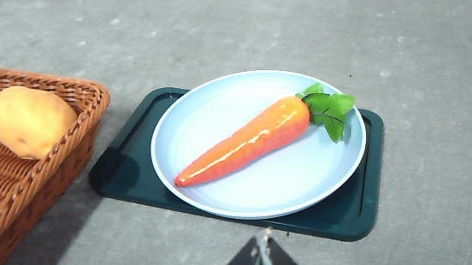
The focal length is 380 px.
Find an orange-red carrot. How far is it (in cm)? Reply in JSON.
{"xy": [283, 122], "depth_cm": 34.4}
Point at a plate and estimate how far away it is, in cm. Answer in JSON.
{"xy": [292, 178], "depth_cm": 34.3}
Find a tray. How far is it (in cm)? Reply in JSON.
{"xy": [123, 174], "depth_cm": 36.3}
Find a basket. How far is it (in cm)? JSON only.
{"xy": [20, 189], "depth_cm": 28.4}
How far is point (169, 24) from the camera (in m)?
0.566
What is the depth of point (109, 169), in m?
0.367
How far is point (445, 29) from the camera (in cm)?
51.2
